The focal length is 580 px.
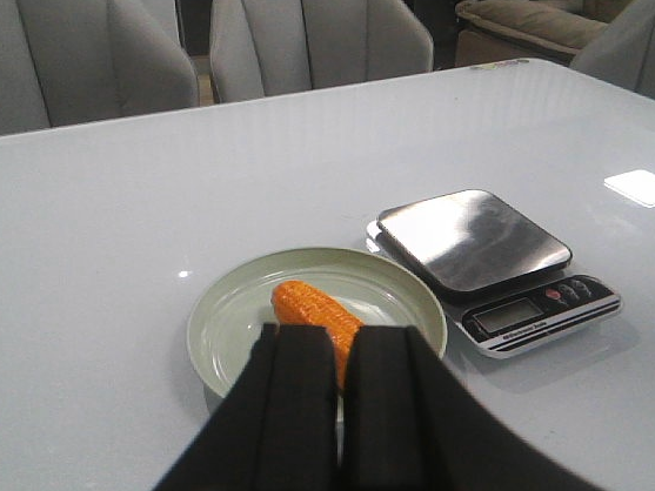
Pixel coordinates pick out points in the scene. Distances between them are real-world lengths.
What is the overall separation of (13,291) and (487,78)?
830 millimetres

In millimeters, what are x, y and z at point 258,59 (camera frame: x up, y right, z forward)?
(380, -141, 1175)

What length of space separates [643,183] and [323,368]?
2.342 ft

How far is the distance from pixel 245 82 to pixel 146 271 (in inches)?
27.01

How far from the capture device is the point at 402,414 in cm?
9.0

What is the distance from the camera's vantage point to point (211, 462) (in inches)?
2.97

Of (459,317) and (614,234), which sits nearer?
(459,317)

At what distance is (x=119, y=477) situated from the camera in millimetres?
370

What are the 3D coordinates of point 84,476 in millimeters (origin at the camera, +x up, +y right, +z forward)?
(-144, -152, 371)

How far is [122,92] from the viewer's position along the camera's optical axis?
1069 mm

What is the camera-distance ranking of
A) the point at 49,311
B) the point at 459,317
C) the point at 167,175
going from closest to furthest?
the point at 459,317, the point at 49,311, the point at 167,175

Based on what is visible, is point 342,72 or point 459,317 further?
point 342,72

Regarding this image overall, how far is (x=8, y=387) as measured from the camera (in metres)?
0.434

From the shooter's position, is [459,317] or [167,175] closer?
[459,317]

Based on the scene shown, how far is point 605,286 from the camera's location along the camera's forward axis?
1.602 ft

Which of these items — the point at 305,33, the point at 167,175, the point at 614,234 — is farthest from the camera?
the point at 305,33

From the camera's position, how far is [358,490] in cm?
7.7

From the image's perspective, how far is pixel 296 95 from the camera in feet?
3.126

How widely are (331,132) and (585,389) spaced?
0.518 m

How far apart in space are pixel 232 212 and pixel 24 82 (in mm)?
629

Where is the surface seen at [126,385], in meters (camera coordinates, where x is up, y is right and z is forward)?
(-0.103, -0.147, 0.431)

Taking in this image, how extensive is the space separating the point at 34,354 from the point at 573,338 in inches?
16.84

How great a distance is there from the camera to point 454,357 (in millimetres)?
450
